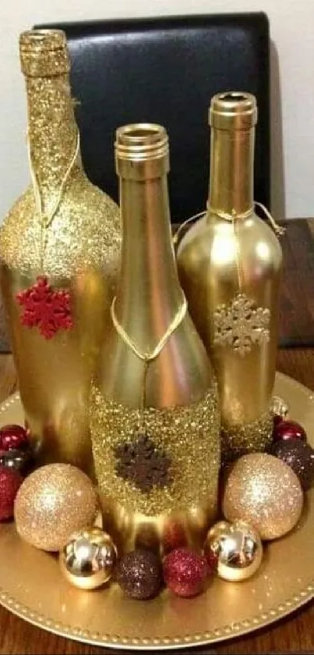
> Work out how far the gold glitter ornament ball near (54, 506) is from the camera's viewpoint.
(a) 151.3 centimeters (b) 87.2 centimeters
b
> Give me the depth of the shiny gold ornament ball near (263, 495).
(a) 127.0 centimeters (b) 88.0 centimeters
b
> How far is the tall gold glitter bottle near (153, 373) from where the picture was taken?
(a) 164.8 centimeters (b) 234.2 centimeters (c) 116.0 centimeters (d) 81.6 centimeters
d
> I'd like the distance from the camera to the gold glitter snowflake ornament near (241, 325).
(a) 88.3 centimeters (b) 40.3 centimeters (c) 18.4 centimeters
a
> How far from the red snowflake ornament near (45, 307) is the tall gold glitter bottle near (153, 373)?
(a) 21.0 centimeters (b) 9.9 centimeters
b
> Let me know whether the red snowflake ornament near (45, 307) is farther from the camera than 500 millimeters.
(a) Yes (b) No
a
